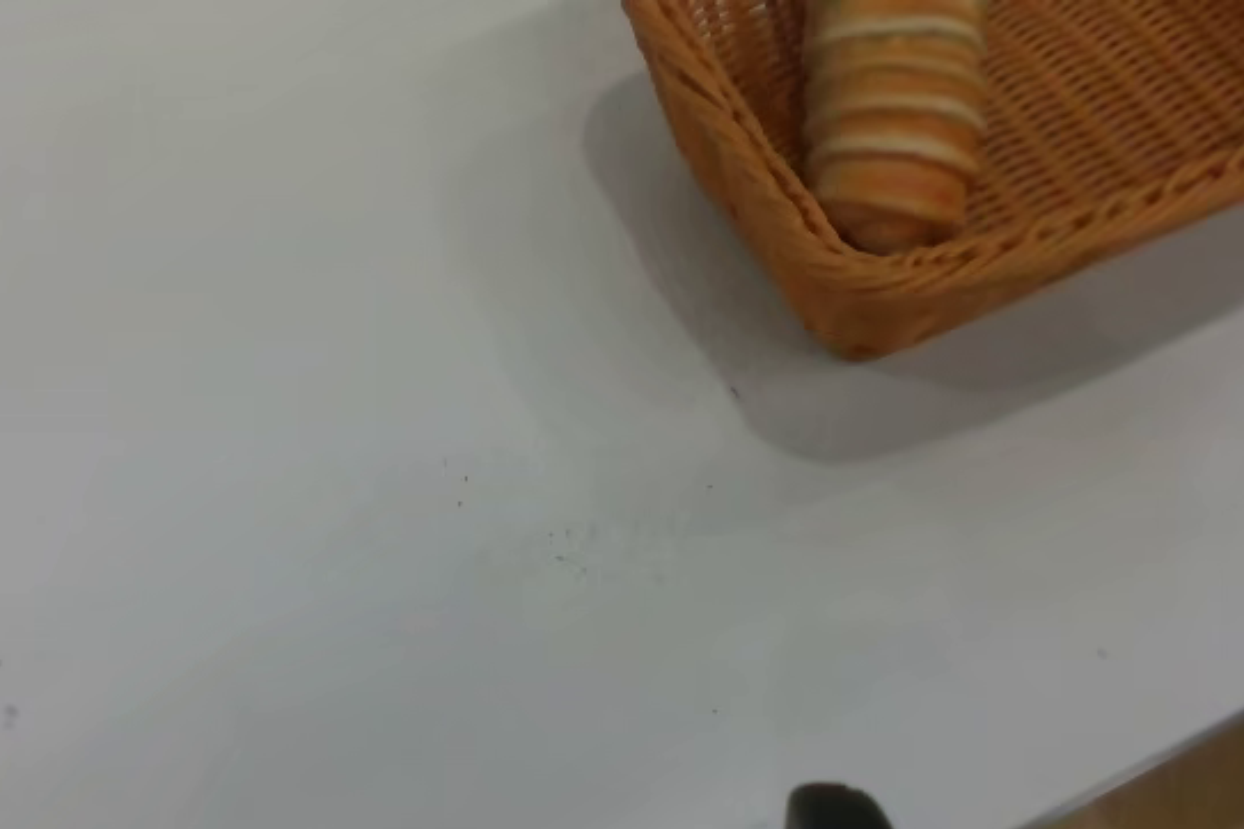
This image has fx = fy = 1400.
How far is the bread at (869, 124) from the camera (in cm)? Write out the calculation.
Physical size ≈ 6.1 cm
Opposite edges: (807, 123), (984, 126)
Apparent size = sqrt((984 - 807)^2 + (126 - 123)^2) = 177 px
Distance from the camera = focal length * physical size / apparent size = 1400 * 6.1 / 177 = 48.2 cm
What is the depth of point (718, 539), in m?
0.481
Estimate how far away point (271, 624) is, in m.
0.473
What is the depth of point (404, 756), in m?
0.447
